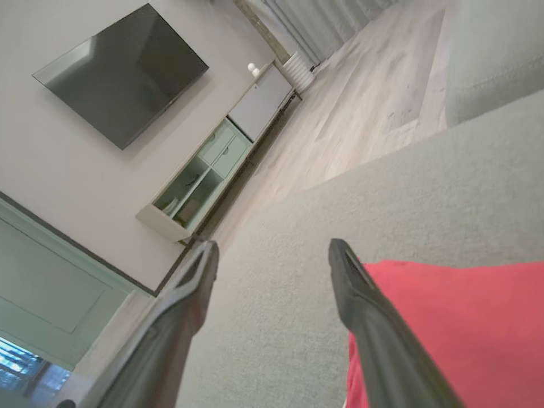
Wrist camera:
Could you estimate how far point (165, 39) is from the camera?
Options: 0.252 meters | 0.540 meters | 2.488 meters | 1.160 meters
2.488 meters
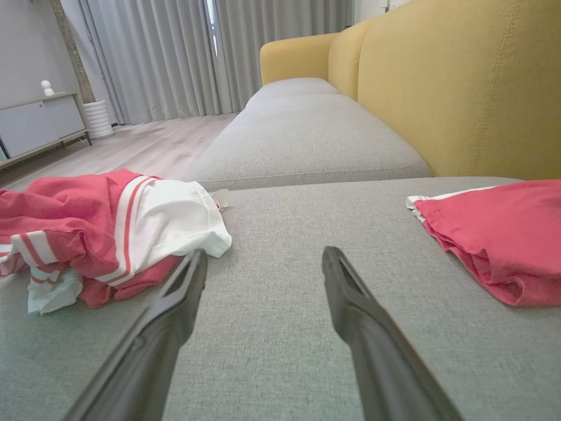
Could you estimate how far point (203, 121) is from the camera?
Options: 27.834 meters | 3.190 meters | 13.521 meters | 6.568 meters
3.190 meters
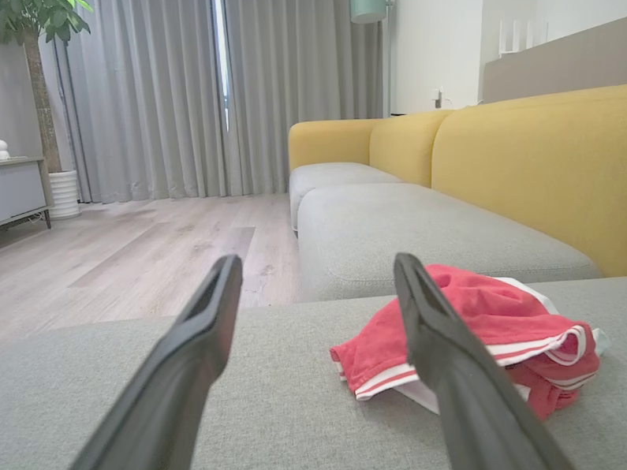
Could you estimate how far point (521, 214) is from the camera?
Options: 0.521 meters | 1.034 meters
1.034 meters
